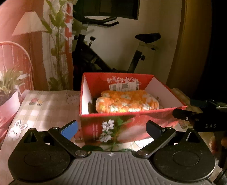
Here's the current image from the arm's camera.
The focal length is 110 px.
Question: is the folded orange cloth seen at (126, 101) nearer to camera compared to the spot at (62, 168)
Answer: no

Question: What's the depth of the spot at (175, 56) in this frame?
Answer: 65.0 cm.

Question: Tell me the distance from the viewpoint to the spot at (62, 108).
Answer: About 39.3 cm from the camera.

Question: How far is the spot at (175, 56) to the folded orange cloth seen at (126, 101)?
Answer: About 61.9 cm.

Question: From the camera, how far is the spot at (36, 121)?
Answer: About 31.4 cm from the camera.

